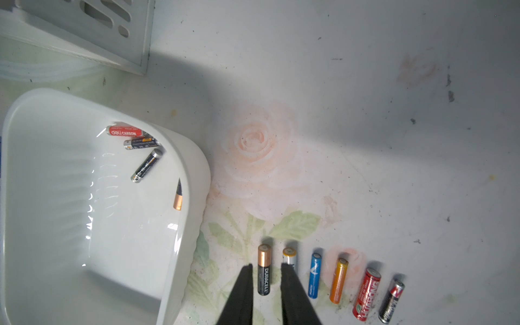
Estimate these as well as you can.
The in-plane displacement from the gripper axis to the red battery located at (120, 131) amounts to 151 mm to the left and 33 mm up.
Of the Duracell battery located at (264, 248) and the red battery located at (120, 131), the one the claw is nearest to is the Duracell battery.
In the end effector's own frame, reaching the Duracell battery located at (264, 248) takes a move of 2 mm to the right, 67 mm down and 71 mm forward.
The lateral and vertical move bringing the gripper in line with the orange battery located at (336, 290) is 76 mm to the right and 100 mm down.
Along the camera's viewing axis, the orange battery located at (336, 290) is 185 mm out.
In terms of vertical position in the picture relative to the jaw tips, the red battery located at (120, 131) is further up.
